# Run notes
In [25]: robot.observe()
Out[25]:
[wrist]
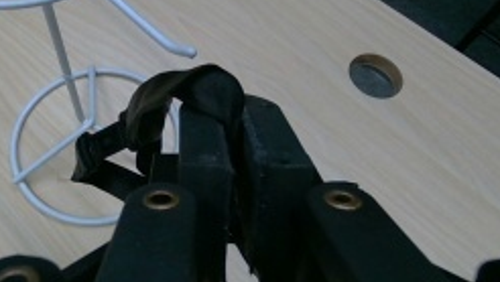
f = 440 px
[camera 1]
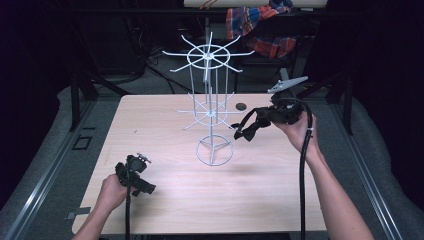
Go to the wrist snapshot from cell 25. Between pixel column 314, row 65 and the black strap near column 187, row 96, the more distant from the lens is pixel column 314, row 65.
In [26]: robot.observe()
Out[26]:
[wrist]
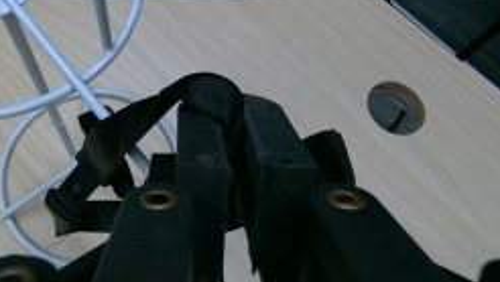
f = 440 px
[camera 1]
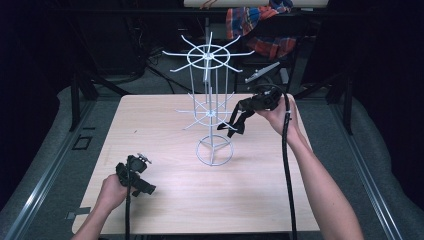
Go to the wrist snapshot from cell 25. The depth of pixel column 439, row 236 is 361mm.
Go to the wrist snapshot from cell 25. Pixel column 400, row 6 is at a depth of 1331mm.
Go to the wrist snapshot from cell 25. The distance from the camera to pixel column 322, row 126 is 386mm.
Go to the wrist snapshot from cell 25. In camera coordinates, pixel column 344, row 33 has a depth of 436mm.
